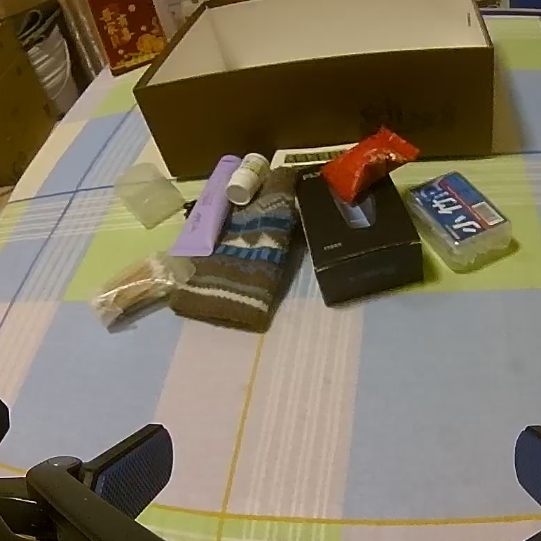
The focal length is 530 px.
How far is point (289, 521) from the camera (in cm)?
29.9
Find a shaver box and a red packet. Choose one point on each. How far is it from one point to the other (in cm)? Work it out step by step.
Shaver box: at (366, 247), depth: about 37.2 cm
Red packet: at (382, 153), depth: about 39.8 cm
Difference in the image plane: about 7.9 cm
Depth difference = 39.8 - 37.2 = 2.6 cm
Straight-line distance = sqrt(difference in the image plane^2 + depth difference^2) = sqrt(7.9^2 + 2.6^2) = 8.3 cm
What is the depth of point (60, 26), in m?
1.439
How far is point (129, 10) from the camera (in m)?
0.682
